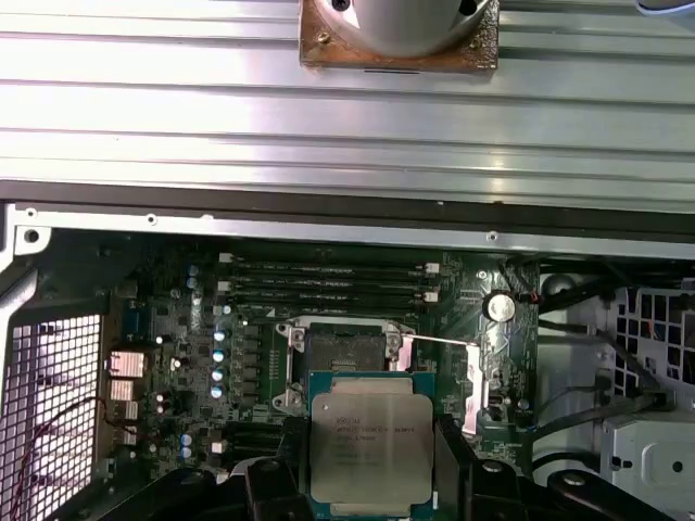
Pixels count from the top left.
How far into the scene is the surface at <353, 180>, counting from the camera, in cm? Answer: It's roughly 34.6 centimetres from the lens.
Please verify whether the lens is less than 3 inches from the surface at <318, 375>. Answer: No.
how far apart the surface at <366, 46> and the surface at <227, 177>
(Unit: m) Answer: 0.150 metres or so.
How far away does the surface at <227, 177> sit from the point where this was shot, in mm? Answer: Close to 346 millimetres.
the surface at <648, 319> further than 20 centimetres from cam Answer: Yes.
